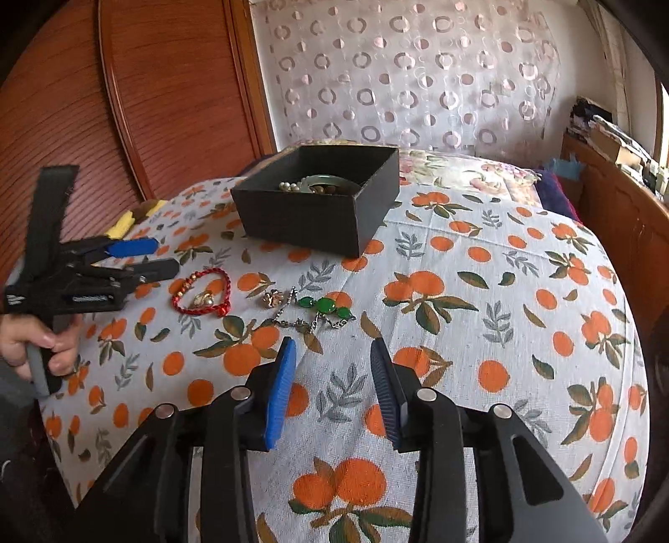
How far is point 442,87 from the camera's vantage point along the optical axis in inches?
53.98

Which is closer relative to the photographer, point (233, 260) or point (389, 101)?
point (233, 260)

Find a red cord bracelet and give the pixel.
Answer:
(203, 293)

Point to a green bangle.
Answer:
[330,184]

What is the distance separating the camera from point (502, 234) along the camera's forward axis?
0.699 ft

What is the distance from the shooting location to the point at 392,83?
4.870ft

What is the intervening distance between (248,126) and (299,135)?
1052 millimetres

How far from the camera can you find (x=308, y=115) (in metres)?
1.902

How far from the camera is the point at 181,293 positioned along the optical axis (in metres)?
0.211

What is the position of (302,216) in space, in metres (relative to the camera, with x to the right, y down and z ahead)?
(-0.025, -0.053, 0.203)

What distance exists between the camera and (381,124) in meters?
1.775

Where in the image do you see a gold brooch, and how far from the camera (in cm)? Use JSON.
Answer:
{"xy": [274, 299], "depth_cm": 19.1}

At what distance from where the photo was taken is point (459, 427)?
0.060m

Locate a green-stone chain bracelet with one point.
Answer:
(324, 309)

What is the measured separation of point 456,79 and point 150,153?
6.418 feet

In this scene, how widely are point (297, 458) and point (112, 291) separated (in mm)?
161

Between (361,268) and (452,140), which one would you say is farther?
(452,140)

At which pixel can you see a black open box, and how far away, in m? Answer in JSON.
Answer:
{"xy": [318, 209], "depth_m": 0.190}

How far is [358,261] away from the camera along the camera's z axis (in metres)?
0.210

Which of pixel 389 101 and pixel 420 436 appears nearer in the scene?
pixel 420 436

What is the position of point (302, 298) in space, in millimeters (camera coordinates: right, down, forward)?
(-22, 12, 186)

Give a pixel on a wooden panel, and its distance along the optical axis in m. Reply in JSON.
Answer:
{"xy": [167, 92], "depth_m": 0.649}

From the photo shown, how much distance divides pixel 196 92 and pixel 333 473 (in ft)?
4.233
